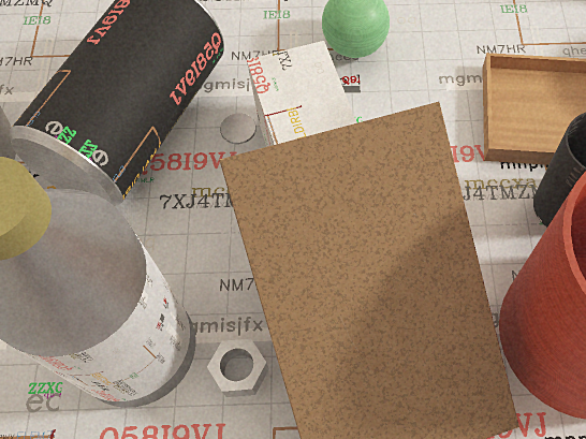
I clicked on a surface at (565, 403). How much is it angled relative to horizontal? 90°.
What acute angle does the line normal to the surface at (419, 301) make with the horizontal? 59°.
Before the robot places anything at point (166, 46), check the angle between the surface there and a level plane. 42°.
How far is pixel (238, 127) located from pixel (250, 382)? 162 millimetres.
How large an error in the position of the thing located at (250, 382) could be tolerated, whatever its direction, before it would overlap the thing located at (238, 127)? 128 millimetres.
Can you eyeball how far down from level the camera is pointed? 62°.
